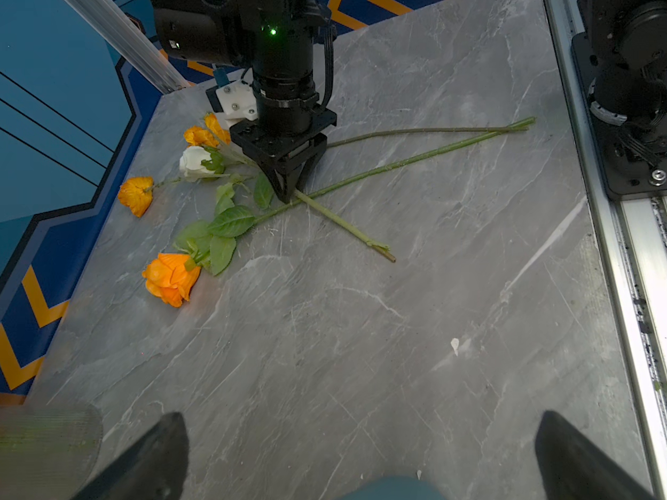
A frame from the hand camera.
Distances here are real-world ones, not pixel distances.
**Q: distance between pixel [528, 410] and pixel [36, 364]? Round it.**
Roughly 68 centimetres

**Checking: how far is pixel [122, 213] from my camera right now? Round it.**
Roughly 64 centimetres

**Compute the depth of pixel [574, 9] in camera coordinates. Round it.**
Roughly 39 centimetres

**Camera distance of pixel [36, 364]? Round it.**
Roughly 59 centimetres

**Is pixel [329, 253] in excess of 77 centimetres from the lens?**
No

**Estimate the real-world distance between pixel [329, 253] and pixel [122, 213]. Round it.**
Roughly 42 centimetres

